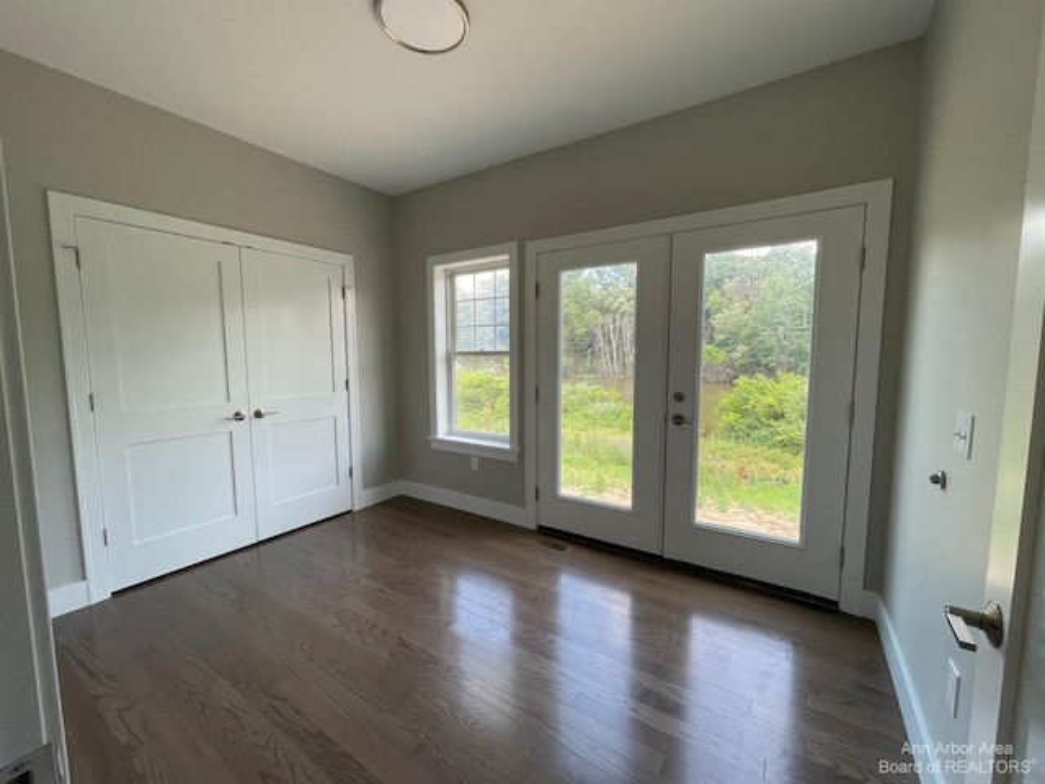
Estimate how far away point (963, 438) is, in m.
1.24
